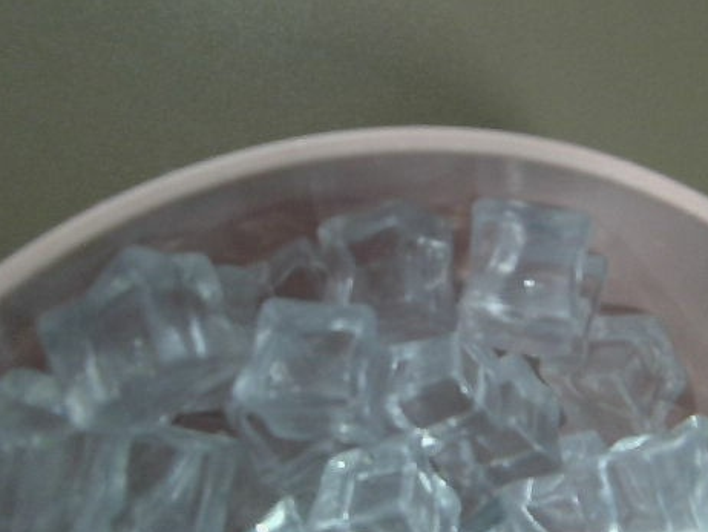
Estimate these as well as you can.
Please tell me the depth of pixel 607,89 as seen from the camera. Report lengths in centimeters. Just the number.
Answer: 20.4
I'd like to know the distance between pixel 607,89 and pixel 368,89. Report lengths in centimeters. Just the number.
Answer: 7.0
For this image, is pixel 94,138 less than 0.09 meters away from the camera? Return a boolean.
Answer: false
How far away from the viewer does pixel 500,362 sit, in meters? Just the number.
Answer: 0.141
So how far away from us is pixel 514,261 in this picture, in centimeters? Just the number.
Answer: 13.2
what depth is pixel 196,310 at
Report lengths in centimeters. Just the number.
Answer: 11.8
